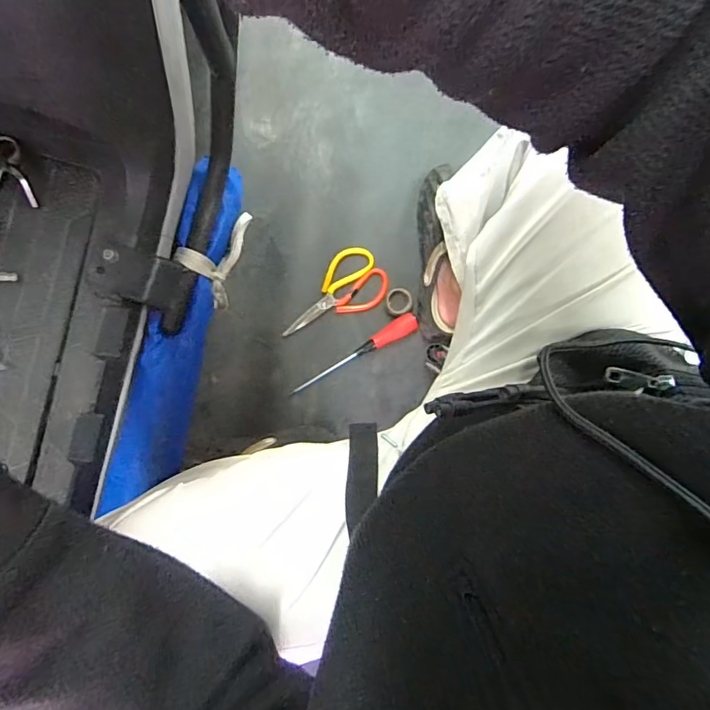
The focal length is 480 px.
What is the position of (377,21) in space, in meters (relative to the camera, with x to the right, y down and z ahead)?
(0.007, -0.110, 0.158)

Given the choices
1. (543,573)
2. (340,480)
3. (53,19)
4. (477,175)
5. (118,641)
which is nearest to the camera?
(543,573)

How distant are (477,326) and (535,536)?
0.319 m

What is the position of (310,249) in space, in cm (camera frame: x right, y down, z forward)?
(-7.7, -18.4, 83.1)

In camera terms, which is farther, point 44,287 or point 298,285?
point 298,285

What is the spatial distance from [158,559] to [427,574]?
0.173m

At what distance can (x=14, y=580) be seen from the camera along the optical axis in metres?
0.233

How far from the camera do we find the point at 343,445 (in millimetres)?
535

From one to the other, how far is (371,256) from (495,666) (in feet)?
2.254

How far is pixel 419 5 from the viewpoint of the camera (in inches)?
5.96

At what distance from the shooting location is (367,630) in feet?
0.902

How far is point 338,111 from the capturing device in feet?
2.680

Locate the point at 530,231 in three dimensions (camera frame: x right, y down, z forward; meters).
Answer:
(0.164, -0.115, 0.448)

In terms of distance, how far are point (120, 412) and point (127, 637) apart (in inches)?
12.56

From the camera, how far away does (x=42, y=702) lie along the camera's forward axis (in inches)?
9.72

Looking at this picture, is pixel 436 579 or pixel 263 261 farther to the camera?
pixel 263 261

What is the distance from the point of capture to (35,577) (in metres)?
0.241

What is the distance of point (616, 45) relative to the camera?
0.155 m

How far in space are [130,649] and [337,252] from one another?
0.670 meters

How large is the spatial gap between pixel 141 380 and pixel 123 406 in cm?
4.3

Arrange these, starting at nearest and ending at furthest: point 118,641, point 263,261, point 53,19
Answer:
1. point 118,641
2. point 53,19
3. point 263,261

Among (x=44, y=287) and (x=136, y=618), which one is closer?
(x=136, y=618)

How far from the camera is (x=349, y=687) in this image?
0.257 metres
